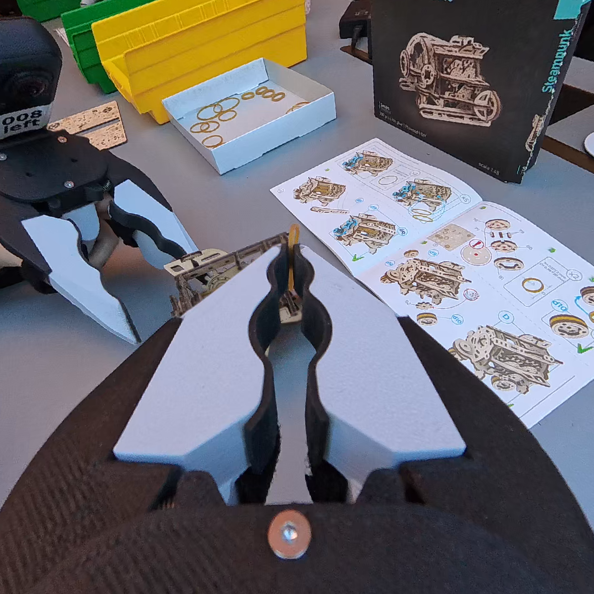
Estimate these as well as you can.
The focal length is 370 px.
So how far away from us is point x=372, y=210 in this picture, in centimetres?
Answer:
33.5
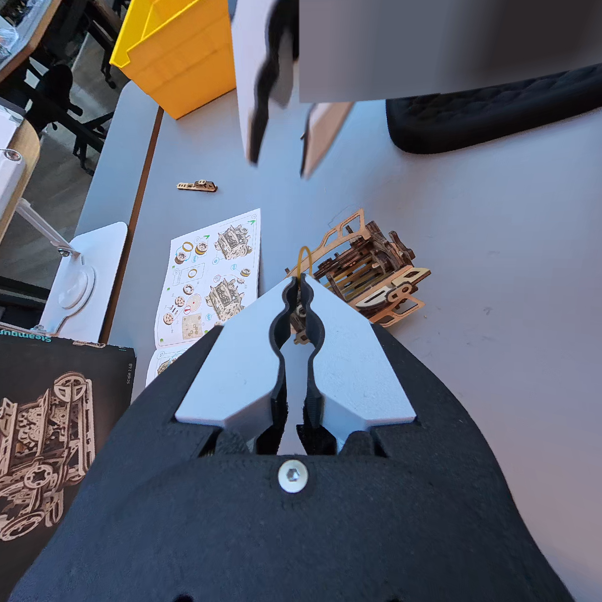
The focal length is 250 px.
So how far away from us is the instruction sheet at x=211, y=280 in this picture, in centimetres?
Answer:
29.0
